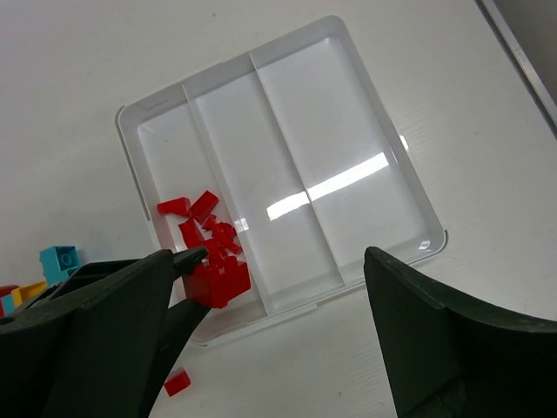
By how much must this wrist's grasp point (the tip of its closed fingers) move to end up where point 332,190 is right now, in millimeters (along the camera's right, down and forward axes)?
(60, -42, 215)

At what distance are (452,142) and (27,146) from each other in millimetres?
503

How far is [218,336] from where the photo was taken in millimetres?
371

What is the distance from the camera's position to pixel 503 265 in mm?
340

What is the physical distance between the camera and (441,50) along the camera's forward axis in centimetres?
36.7

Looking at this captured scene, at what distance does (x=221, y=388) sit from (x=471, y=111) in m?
0.398

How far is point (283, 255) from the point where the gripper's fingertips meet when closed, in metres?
0.216

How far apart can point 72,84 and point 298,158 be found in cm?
30.1

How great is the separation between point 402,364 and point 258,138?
31.0 centimetres

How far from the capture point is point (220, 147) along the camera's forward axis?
15.16 inches

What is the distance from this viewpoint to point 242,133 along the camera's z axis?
38.3 centimetres

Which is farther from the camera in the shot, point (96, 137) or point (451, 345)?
point (96, 137)

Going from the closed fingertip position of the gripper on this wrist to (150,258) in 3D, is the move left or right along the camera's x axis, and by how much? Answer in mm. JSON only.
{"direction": "left", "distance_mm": 44}

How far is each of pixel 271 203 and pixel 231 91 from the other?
13.7 centimetres

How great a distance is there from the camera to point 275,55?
1.229 ft

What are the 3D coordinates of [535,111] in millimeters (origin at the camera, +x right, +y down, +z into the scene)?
(262, -102, 348)

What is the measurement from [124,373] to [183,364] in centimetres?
30.8

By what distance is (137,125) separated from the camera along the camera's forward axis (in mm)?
400

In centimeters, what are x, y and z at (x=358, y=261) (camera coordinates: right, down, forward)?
(8.0, 5.1, 35.4)

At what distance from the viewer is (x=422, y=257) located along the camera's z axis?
345 mm

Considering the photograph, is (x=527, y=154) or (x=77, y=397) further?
(x=527, y=154)

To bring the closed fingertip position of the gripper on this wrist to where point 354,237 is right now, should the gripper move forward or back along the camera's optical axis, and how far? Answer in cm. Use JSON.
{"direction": "forward", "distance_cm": 20.7}

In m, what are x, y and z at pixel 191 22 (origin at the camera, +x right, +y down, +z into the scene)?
(-0.106, -0.227, 0.410)

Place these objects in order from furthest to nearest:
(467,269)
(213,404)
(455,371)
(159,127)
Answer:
(159,127) > (213,404) > (467,269) > (455,371)

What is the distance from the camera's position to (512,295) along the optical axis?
1.104ft

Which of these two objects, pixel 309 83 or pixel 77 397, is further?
pixel 309 83

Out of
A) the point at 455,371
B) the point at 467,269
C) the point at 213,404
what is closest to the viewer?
the point at 455,371
